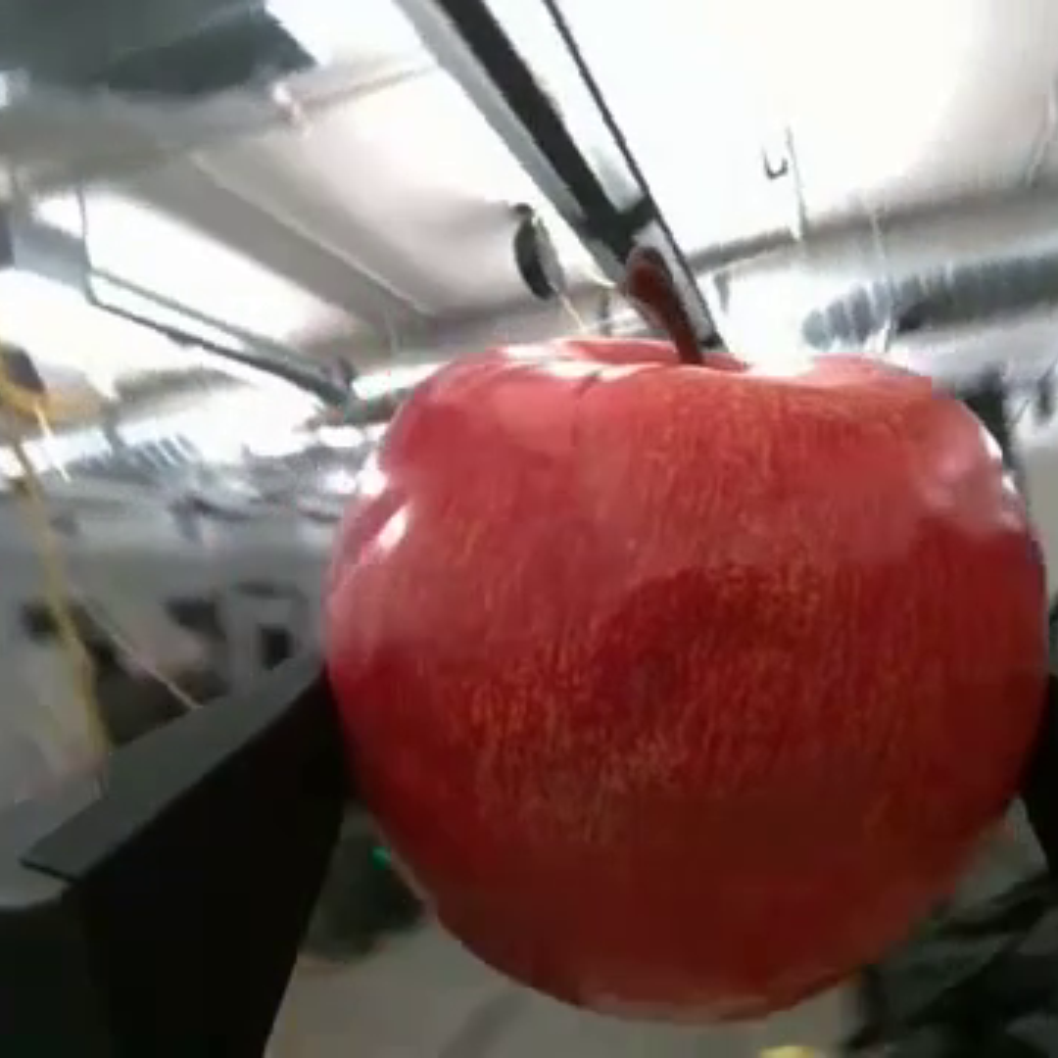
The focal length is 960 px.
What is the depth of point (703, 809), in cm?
8.0
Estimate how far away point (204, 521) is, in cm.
470.4
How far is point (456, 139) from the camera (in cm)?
331.1
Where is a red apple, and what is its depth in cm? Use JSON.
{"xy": [686, 606], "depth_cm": 7.8}
